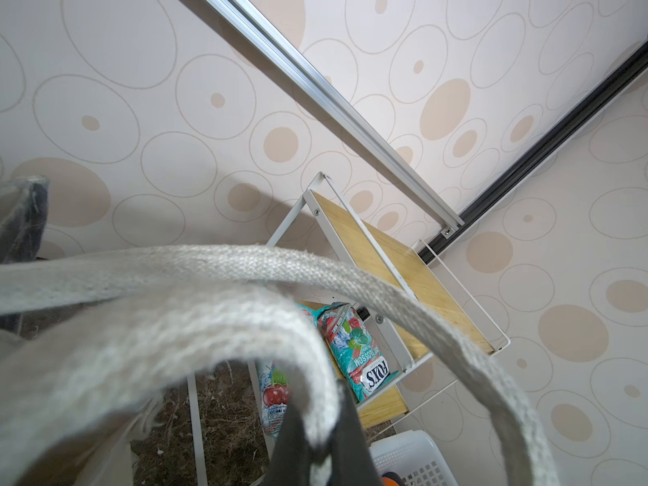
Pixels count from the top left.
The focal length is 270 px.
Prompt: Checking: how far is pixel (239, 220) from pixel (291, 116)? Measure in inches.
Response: Approx. 8 inches.

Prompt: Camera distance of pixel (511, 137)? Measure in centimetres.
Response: Approx. 63 centimetres.

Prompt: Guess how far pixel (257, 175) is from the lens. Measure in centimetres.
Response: Approx. 47 centimetres.

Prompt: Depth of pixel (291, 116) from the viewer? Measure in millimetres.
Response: Approx. 421 millimetres.

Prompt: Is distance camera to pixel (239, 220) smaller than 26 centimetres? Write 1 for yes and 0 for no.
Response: 0

